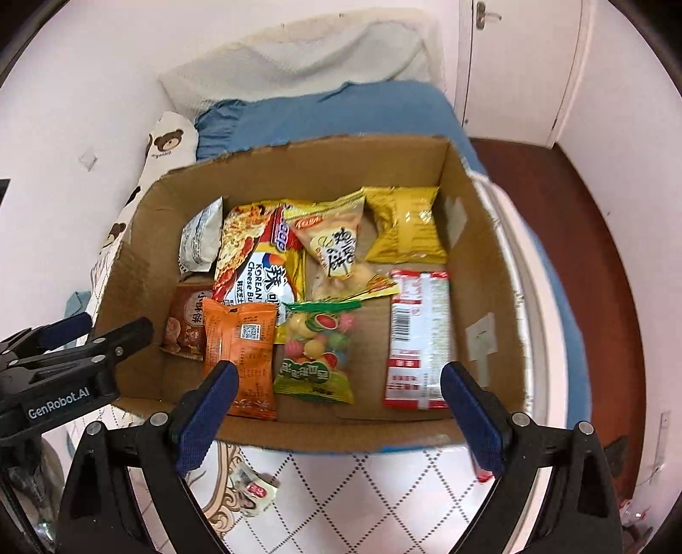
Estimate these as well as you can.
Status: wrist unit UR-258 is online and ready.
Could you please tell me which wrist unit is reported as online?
UR-258
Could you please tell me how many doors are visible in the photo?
One door
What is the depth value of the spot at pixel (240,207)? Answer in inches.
approximately 11.6 in
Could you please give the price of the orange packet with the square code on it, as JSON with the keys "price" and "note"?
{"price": null, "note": "The price cannot be determined from the photo."}
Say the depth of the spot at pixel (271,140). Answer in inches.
approximately 39.3 in
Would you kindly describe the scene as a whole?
An open cardboard box holding a variety of colourful packaged snacks sits on a bed with patterned and blue bedding. Black robotic gripper parts with dark blue pads reach in from the edges of the view. The room has pale walls and a reddish-brown floor.
